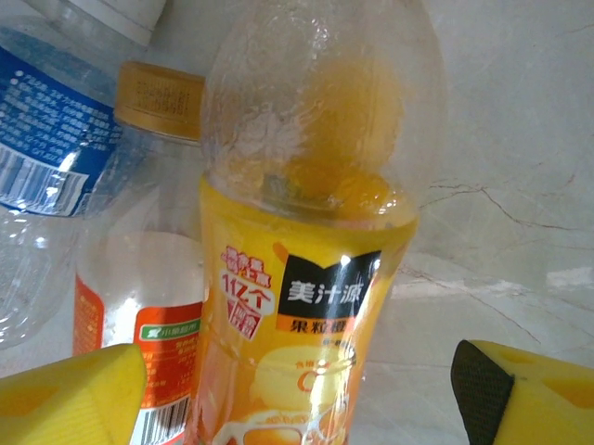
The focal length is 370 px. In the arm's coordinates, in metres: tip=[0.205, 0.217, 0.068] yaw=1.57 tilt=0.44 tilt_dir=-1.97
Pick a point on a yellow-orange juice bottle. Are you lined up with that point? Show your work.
Yellow-orange juice bottle: pixel (306, 306)
Going straight down, the gripper lands at: (301, 356)
Error right in the picture ≈ 0.002 m
Error up in the picture ≈ 0.016 m
Picture right, in the arm's axes = (cos(yaw), sin(yaw)) = (cos(1.57), sin(1.57)) = (0.001, 1.000)
Picture up, in the arm's axes = (-sin(yaw), cos(yaw)) = (-1.000, 0.001)
Move = error right · picture right + error up · picture up = 0.002 · (0.001, 1.000) + 0.016 · (-1.000, 0.001) = (-0.016, 0.002) m
New position = tip + move = (0.205, 0.217) + (-0.016, 0.002) = (0.189, 0.219) m
Distance to move = √((-0.016)² + 0.002²) = 0.016 m
Lined up (within 0.02 m)? 0.016 < 0.02, so yes
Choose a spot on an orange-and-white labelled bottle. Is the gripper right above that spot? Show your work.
Orange-and-white labelled bottle: pixel (148, 324)
Going straight down, the gripper lands at: (301, 356)
Error right in the picture ≈ -0.058 m
Error up in the picture ≈ -0.007 m (as if seen from straight overhead; perspective puts the point's pixel above the landing spot)
Picture right, in the arm's axes = (cos(yaw), sin(yaw)) = (cos(1.57), sin(1.57)) = (0.001, 1.000)
Picture up, in the arm's axes = (-sin(yaw), cos(yaw)) = (-1.000, 0.001)
Move = error right · picture right + error up · picture up = -0.058 · (0.001, 1.000) + (-0.007) · (-1.000, 0.001) = (0.007, -0.058) m
New position = tip + move = (0.205, 0.217) + (0.007, -0.058) = (0.212, 0.159) m
Distance to move = √(0.007² + (-0.058)²) = 0.058 m
Lined up (within 0.02 m)? 0.058 ≥ 0.02, so no
